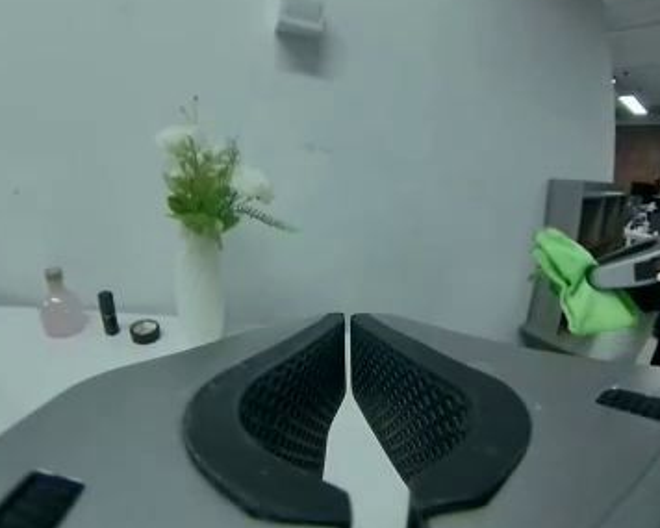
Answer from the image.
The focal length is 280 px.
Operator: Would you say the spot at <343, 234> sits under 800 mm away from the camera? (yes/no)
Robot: Yes
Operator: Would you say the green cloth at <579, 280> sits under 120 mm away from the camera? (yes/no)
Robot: No
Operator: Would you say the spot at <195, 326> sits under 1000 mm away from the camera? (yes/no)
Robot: Yes
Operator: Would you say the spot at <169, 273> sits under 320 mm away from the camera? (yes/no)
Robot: No
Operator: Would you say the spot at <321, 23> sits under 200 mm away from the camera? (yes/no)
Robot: No
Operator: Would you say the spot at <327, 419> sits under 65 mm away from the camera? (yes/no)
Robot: No
